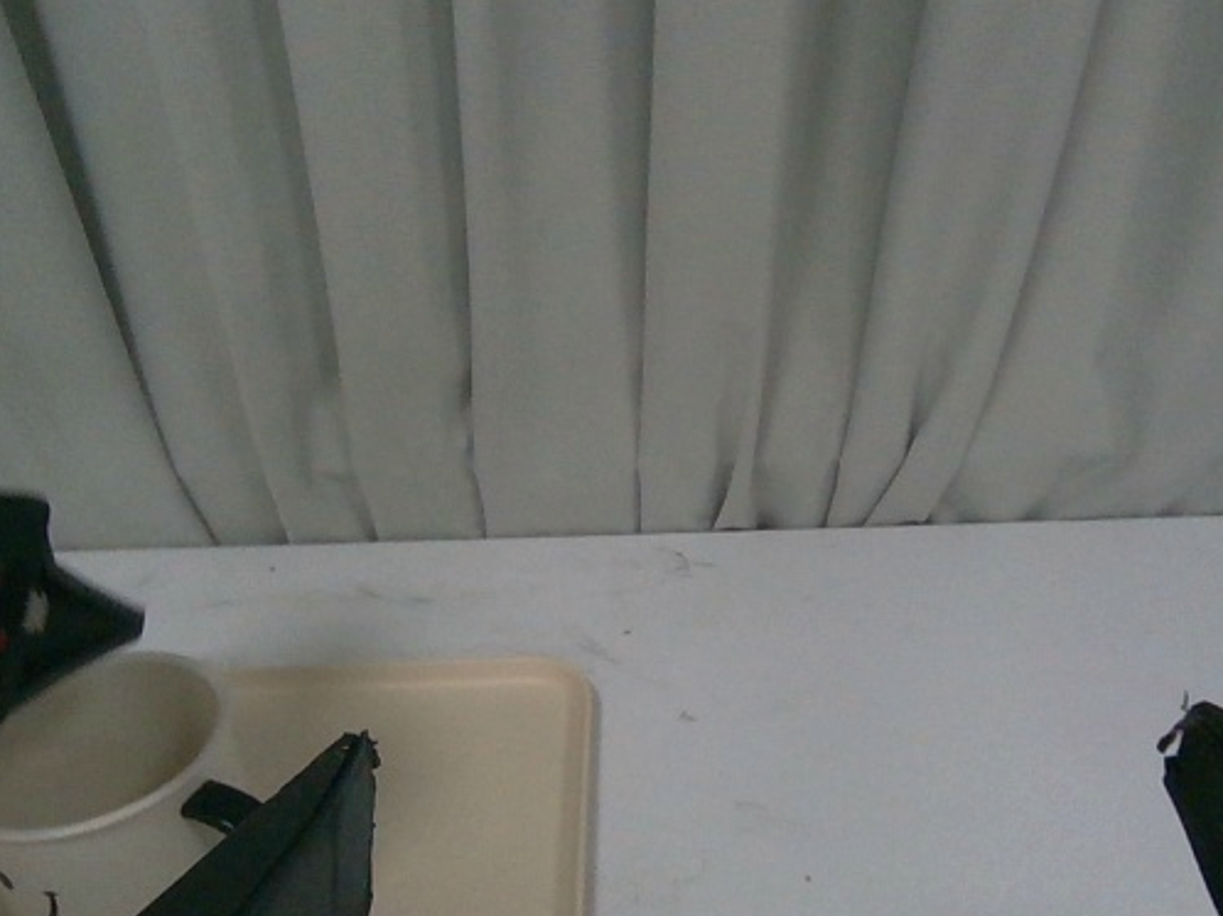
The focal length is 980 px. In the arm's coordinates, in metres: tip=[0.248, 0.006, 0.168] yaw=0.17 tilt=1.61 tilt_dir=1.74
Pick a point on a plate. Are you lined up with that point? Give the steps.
Plate: at (485, 831)
Spot straight below the gripper: below the picture
Gap right in the picture ≈ -0.089 m
Gap up in the picture ≈ 0.237 m
Picture right, in the arm's axes = (cos(yaw), sin(yaw)) = (cos(0.17), sin(0.17)) = (0.986, 0.169)
Picture up, in the arm's axes = (-sin(yaw), cos(yaw)) = (-0.169, 0.986)
Move = gap right × picture right + gap up × picture up = -0.089 × (0.986, 0.169) + 0.237 × (-0.169, 0.986) = (-0.128, 0.219) m
Target = tip + move = (0.248, 0.006) + (-0.128, 0.219) = (0.120, 0.225) m
Length of the move = √((-0.128)² + 0.219²) = 0.254 m
Lined up (within 0.02 m)? 0.254 ≥ 0.02, so no
